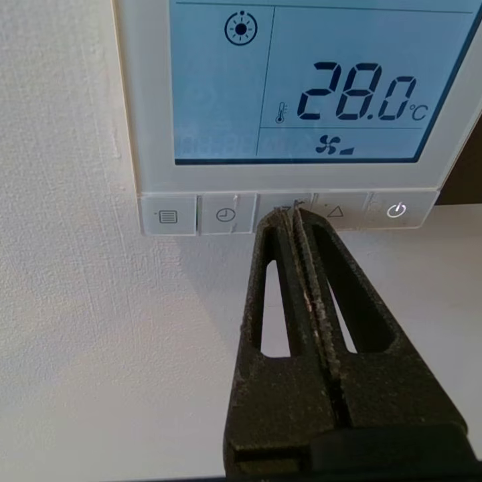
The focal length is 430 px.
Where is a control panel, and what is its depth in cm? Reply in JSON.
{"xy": [294, 177], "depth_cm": 11.2}
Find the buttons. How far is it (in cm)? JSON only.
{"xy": [225, 215], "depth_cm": 11.9}
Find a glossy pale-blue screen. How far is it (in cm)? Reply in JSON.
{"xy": [308, 81], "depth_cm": 9.3}
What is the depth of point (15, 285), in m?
0.15
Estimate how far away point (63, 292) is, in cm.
16.1
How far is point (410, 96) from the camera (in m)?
0.10
